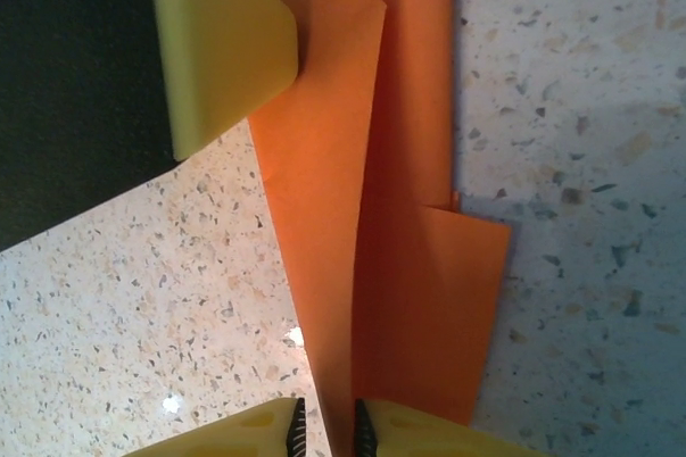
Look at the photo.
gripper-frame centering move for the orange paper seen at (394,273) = right: 1.3 cm; up: 2.7 cm
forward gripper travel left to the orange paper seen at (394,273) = 1.5 cm
